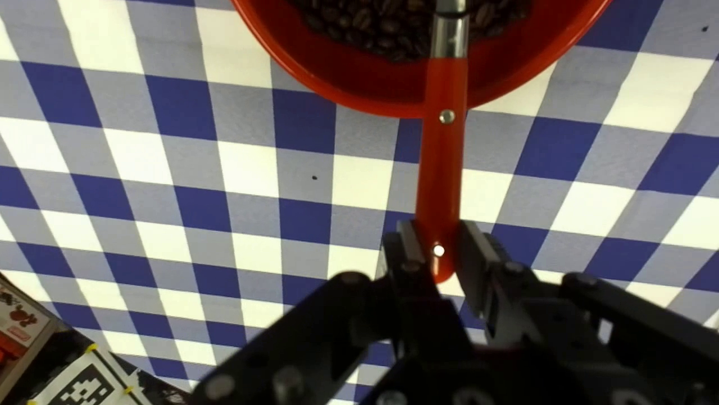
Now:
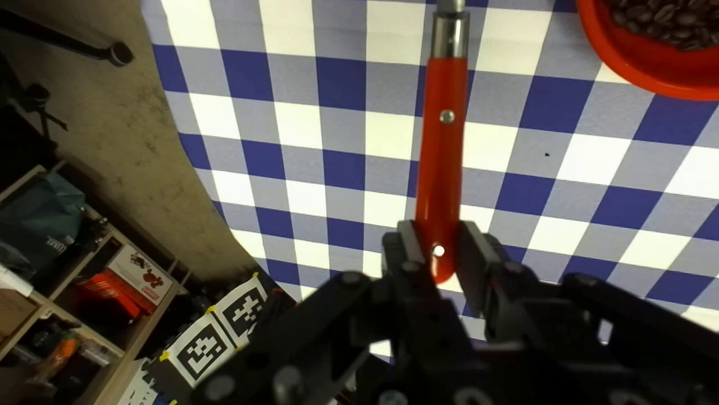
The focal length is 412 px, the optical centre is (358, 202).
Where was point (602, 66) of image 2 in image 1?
hidden
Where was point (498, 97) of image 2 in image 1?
[243, 113]
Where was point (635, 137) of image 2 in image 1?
[394, 158]
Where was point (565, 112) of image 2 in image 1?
[320, 132]
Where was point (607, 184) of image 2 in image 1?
[384, 209]
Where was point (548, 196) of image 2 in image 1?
[330, 222]
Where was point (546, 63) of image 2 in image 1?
[276, 74]
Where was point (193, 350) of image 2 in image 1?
[69, 396]
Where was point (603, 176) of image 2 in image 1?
[378, 201]
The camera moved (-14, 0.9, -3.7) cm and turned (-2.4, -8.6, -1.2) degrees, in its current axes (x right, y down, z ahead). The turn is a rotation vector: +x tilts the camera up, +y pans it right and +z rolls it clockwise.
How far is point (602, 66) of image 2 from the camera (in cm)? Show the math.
Same point in image 1: hidden, so can't triangulate
Estimated depth ~ 28.2 cm
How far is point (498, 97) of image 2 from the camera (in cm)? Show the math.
Same point in image 1: (243, 113)
Lens distortion: small
Without the rotation = (243, 113) rotated by (2.4, 8.6, 1.2) degrees = (309, 96)
Shift in x = 309 - 498 = -189 px
Pixels from centre = 309 - 358 = -49 px
Depth = (focal length * move right - pixels from centre * move ahead) / shift = (412 * (-14) - (-49) * (-3.7)) / (-189) = (-5768 - 181.3) / (-189) = -5949.3 / (-189) = 31.5 cm
